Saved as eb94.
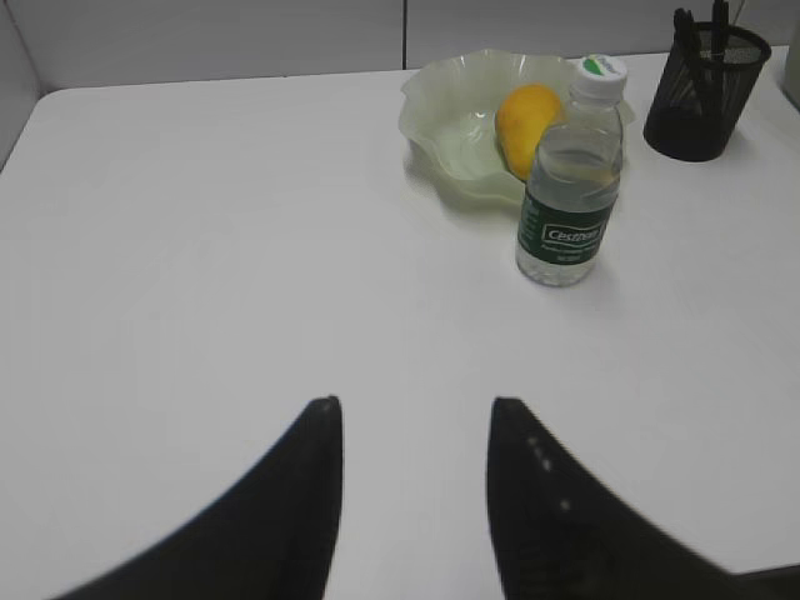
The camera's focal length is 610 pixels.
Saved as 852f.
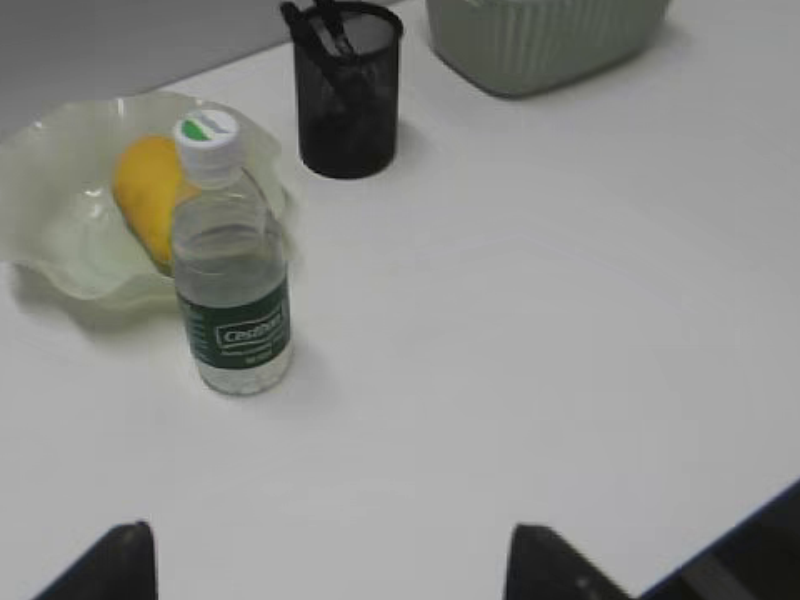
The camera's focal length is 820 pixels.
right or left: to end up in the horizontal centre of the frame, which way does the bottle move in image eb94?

Left.

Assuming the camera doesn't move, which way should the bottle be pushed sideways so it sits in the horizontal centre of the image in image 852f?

Right.

